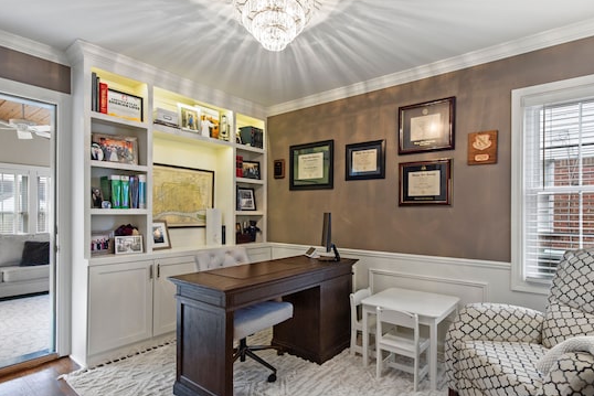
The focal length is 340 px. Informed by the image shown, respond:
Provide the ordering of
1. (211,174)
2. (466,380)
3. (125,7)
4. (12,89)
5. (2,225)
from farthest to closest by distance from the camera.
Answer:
(2,225) → (211,174) → (12,89) → (125,7) → (466,380)

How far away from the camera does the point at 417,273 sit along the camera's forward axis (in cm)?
313

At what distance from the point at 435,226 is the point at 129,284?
283cm

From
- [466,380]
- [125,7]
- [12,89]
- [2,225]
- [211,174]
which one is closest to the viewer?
[466,380]

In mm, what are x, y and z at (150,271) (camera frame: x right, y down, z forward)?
(-1371, 702, 3232)

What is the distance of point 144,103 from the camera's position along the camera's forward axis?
3327 millimetres

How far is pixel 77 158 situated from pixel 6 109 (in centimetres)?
303

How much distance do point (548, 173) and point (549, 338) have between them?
1311 millimetres

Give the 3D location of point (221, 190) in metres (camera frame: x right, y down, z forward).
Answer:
(-0.92, -0.09, 4.21)

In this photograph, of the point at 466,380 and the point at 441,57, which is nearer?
the point at 466,380

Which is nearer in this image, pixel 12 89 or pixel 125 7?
pixel 125 7

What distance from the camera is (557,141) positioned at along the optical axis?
256 centimetres

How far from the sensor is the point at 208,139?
3.85 metres

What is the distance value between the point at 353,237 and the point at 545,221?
1.74 meters

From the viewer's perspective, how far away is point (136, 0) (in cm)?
227

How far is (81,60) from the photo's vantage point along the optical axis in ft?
9.69

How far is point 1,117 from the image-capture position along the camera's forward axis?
548 cm

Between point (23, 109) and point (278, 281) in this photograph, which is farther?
point (23, 109)

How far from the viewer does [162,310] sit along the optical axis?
130 inches

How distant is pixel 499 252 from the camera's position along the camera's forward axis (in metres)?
2.70

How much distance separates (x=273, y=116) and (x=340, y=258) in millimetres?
2156

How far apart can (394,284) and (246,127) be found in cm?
263

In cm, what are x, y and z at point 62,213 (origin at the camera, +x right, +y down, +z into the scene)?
(-202, 14, 302)
